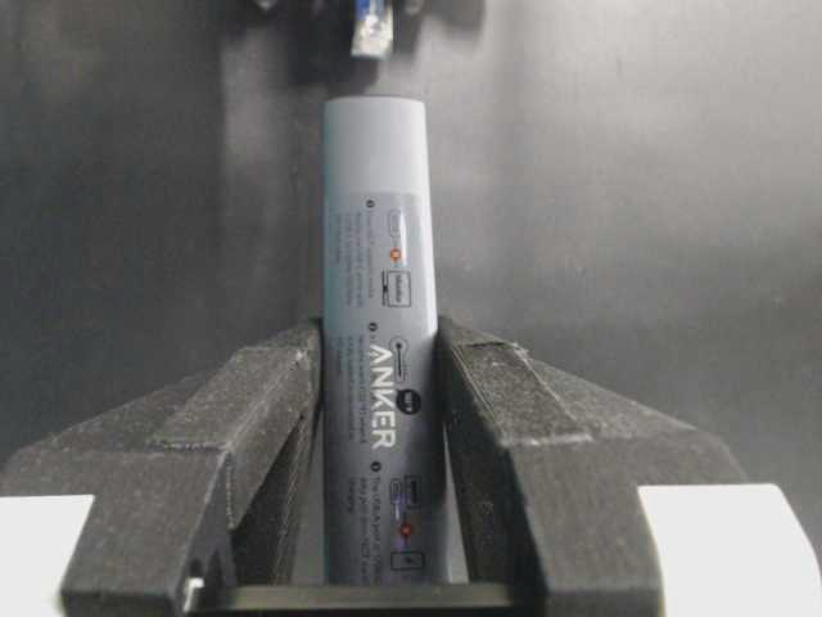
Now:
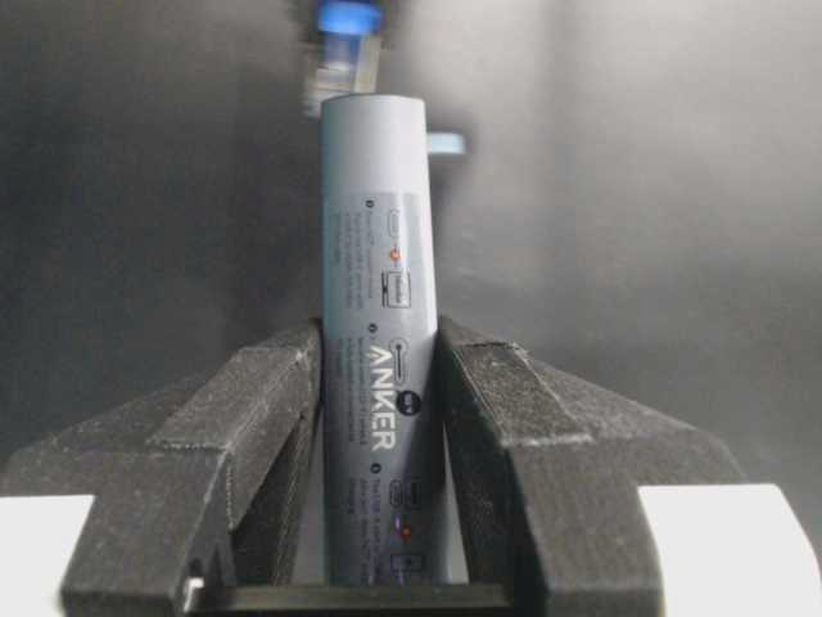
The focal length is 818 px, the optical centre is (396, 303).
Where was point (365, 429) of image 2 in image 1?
moved
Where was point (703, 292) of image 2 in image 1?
[654, 281]
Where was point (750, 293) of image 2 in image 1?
[699, 282]
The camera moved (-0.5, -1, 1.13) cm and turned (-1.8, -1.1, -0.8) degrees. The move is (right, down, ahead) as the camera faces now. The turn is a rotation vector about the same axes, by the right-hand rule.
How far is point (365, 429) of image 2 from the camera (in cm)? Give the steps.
Match in image 1: it moved, so can't triangulate
Estimated depth: about 14.4 cm
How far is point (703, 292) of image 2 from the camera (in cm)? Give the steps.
Match in image 1: (654, 281)
Lens distortion: small
Without the rotation = (654, 281) rotated by (1.8, 1.1, 0.8) degrees = (672, 259)
Disparity in y = 259 - 292 = -33 px
Pixels from centre = 259 - 303 = -44 px
Depth = (focal length * move down - pixels from centre * move ahead) / disparity = (818 * (-1) - (-44) * 1.13) / (-33) = (-818 - (-49.72)) / (-33) = -768.28 / (-33) = 23.3 cm
